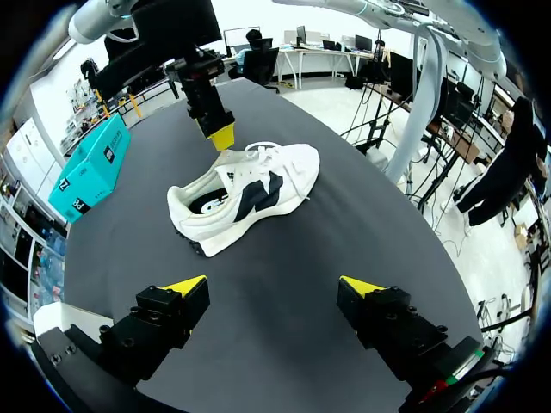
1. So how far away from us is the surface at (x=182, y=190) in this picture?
0.246 meters
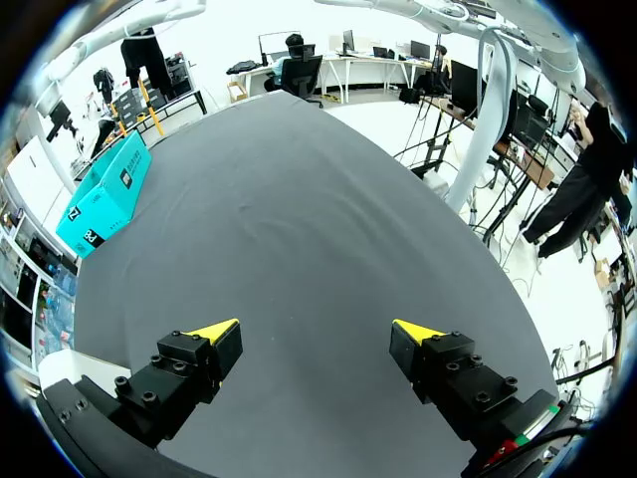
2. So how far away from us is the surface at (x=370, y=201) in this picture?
0.369 meters
